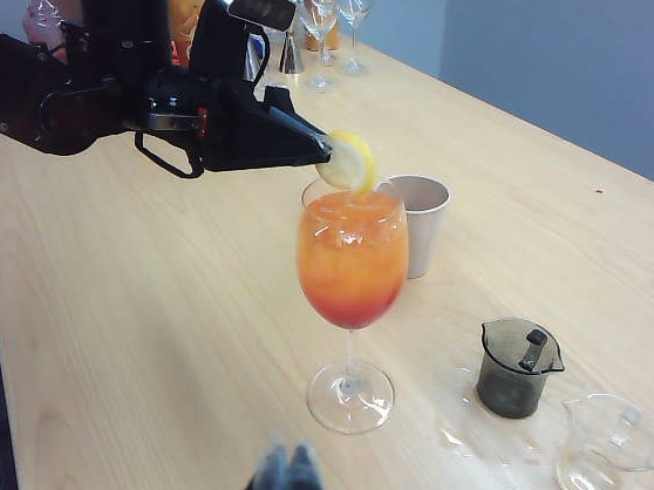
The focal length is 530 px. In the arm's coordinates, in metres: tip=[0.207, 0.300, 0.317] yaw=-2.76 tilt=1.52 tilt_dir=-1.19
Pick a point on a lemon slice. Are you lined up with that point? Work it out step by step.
Lemon slice: at (351, 167)
Going straight down, the gripper lands: below the image
Offset right in the image ≈ 0.013 m
Offset up in the image ≈ 0.260 m
Image right, in the arm's axes = (cos(yaw), sin(yaw)) = (cos(-2.76), sin(-2.76)) = (-0.928, -0.372)
Image up, in the arm's axes = (-sin(yaw), cos(yaw)) = (0.372, -0.928)
Move = offset right × image right + offset up × image up = 0.013 × (-0.928, -0.372) + 0.260 × (0.372, -0.928) = (0.085, -0.246) m
New position = tip + move = (0.207, 0.300) + (0.085, -0.246) = (0.292, 0.054) m
Distance to move = √(0.085² + (-0.246)²) = 0.260 m
Lined up (within 0.02 m)? 0.260 ≥ 0.02, so no
